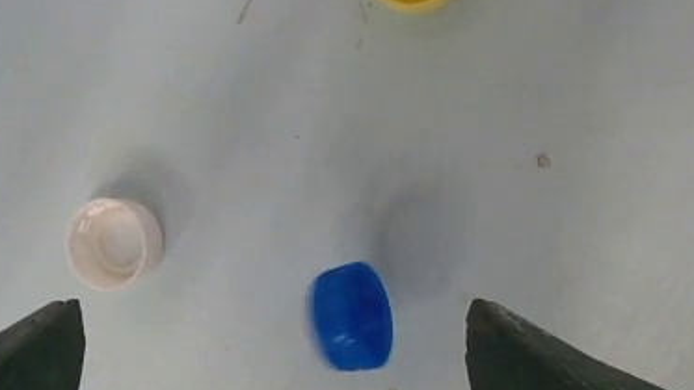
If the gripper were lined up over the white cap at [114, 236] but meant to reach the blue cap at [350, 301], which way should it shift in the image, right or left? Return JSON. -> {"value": "right"}
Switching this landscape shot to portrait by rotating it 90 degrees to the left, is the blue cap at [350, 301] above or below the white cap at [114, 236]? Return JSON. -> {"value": "above"}
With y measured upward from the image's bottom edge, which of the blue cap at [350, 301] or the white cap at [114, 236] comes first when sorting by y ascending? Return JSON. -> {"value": "the blue cap"}
